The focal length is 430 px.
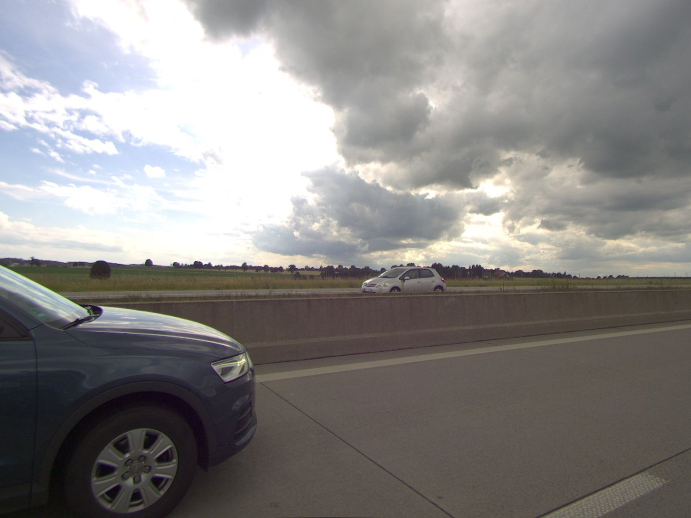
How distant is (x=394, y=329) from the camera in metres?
7.60

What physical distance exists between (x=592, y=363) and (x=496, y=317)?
2.61m

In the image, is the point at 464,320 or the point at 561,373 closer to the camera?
the point at 561,373

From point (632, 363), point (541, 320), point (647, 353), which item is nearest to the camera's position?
point (632, 363)

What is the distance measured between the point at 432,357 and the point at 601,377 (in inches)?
89.6

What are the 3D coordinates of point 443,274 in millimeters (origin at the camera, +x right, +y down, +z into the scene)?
(4819, 729, 20280)

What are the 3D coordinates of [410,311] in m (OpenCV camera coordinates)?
(1.29, 0.93, 7.90)

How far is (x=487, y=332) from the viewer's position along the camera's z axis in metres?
8.82

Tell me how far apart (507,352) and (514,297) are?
2636 millimetres

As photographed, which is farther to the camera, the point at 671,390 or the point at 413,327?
the point at 413,327

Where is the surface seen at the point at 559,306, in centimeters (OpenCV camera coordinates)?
(524, 110, 1034)

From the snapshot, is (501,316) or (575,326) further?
(575,326)

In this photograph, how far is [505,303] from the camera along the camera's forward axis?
9.33 metres

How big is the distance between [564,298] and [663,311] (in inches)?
195

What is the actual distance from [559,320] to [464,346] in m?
4.01

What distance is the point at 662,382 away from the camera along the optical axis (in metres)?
5.65

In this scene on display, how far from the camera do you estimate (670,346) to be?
823cm

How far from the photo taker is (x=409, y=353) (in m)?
7.00

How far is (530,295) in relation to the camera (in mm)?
9818

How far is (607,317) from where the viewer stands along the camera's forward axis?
11.3 metres

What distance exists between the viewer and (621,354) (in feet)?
24.3

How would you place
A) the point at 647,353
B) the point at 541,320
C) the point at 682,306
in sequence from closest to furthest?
the point at 647,353, the point at 541,320, the point at 682,306

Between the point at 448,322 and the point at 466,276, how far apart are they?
13.6 meters
